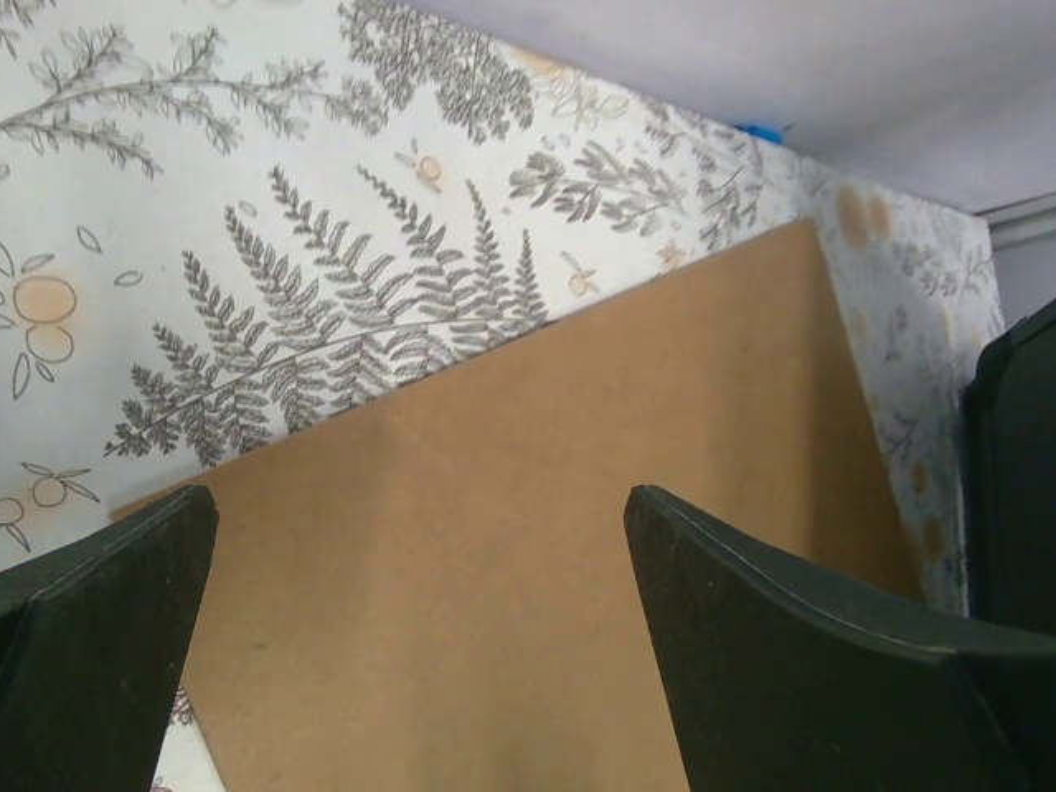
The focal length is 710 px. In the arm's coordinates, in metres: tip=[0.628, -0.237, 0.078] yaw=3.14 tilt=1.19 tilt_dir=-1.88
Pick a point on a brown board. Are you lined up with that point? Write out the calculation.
Brown board: at (423, 659)
Going straight down, the gripper lands at: (307, 506)
Error right in the image: about 0.039 m
Error up in the image: about -0.042 m
Image right, in the arm's axes = (cos(yaw), sin(yaw)) = (cos(3.14), sin(3.14)) = (-1.000, 0.002)
Image up, in the arm's axes = (-sin(yaw), cos(yaw)) = (-0.002, -1.000)
Move = error right * image right + error up * image up = 0.039 * (-1.000, 0.002) + (-0.042) * (-0.002, -1.000) = (-0.039, 0.042) m
Goal = tip + move = (0.628, -0.237) + (-0.039, 0.042) = (0.589, -0.195) m
Distance to move = sqrt((-0.039)^2 + 0.042^2) = 0.057 m
Lined up (within 0.02 m)? 0.057 >= 0.02, so no
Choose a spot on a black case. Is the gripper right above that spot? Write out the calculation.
Black case: at (1045, 408)
Going straight down, the gripper lands at: (307, 506)
Error right in the image: about 0.398 m
Error up in the image: about 0.066 m
Image right, in the arm's axes = (cos(yaw), sin(yaw)) = (cos(3.14), sin(3.14)) = (-1.000, 0.002)
Image up, in the arm's axes = (-sin(yaw), cos(yaw)) = (-0.002, -1.000)
Move = error right * image right + error up * image up = 0.398 * (-1.000, 0.002) + 0.066 * (-0.002, -1.000) = (-0.398, -0.065) m
Goal = tip + move = (0.628, -0.237) + (-0.398, -0.065) = (0.230, -0.302) m
Distance to move = sqrt((-0.398)^2 + (-0.065)^2) = 0.403 m
Lined up (within 0.02 m)? 0.403 >= 0.02, so no
